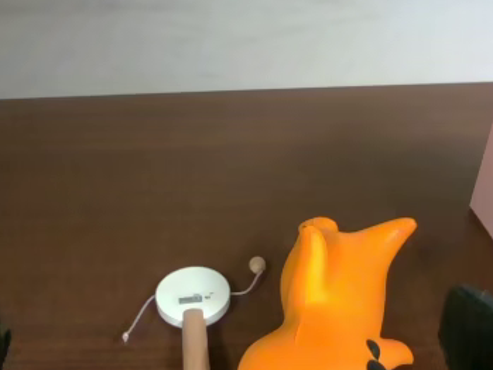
[request] Which direction, right or left, should a viewer glance to move from the wooden handle located at column 195, row 362 over to the orange toy located at column 325, row 359 in this picture?
[1] left
[2] right
[reply] 2
[request] As the camera sees it, on which side, right or left, is the orange toy located at column 325, row 359 free to be touched without a sideways swipe also catching the wooden handle located at column 195, row 362?
[1] right
[2] left
[reply] 1
